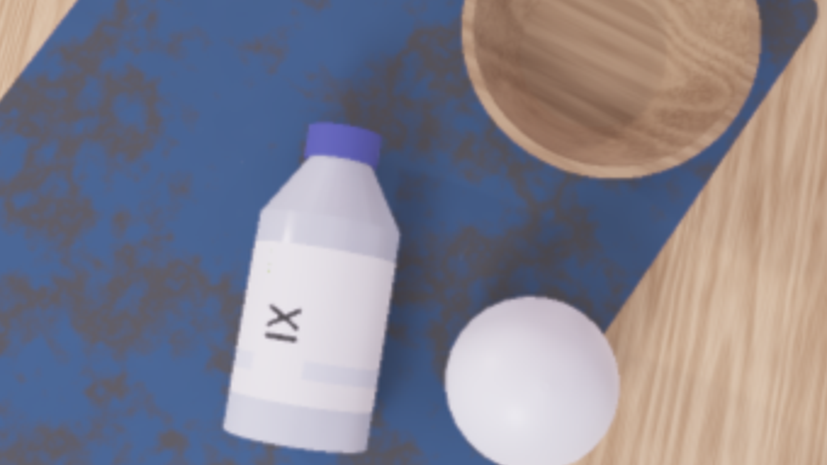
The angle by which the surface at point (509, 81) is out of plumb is 36 degrees.
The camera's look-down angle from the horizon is 84 degrees.
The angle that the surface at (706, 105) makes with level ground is 59 degrees.
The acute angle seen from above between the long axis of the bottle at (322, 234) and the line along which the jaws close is 82 degrees.
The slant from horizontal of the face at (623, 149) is 57 degrees.
